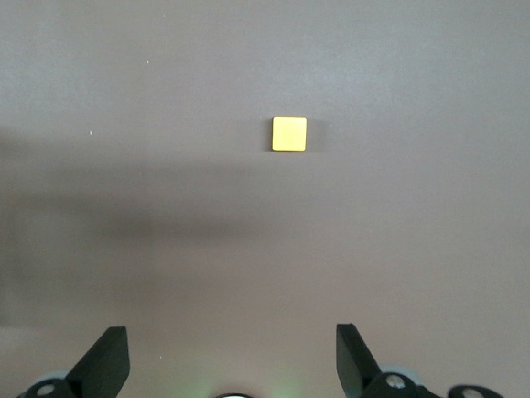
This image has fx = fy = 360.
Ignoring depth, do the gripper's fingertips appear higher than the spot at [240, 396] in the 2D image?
Yep

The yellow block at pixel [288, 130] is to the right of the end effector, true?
Yep

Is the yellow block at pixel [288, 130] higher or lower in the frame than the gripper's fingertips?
Higher

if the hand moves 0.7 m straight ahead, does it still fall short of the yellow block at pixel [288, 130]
Nope

